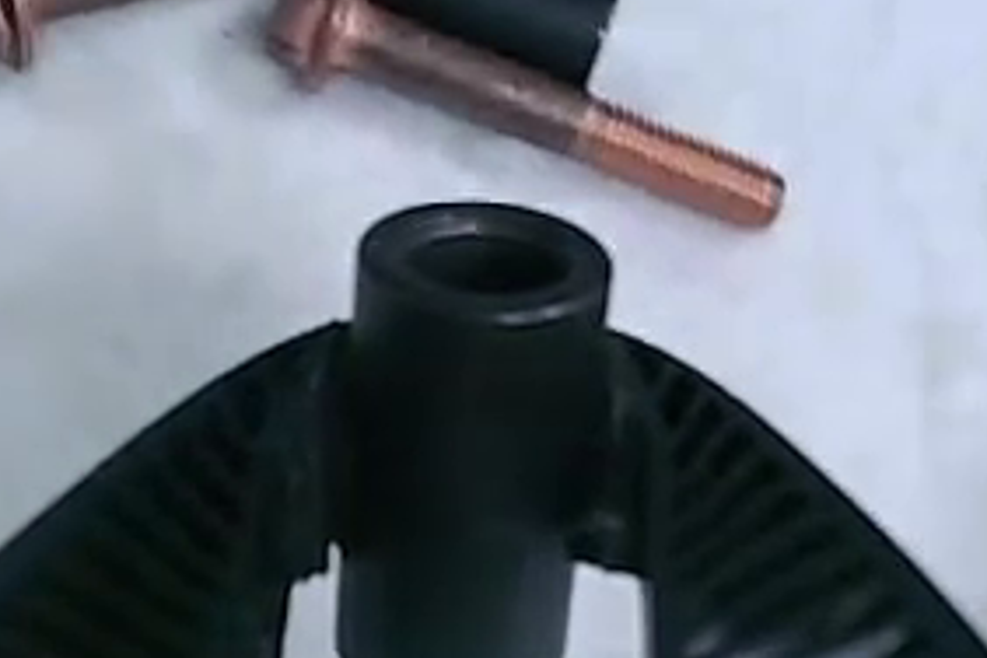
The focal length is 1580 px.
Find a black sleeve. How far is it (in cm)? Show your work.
Position in the image: (467, 516)
Opposite edges: (346, 453), (608, 469)
Apparent size = √((608 − 346)² + (469 − 453)²) = 262 px
Real size ≈ 2.0 cm
Distance = focal length × real size / apparent size = 1580 × 2.0 / 262 = 12.1 cm
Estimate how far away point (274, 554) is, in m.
0.107
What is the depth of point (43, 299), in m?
0.190
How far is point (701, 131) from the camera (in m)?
0.227
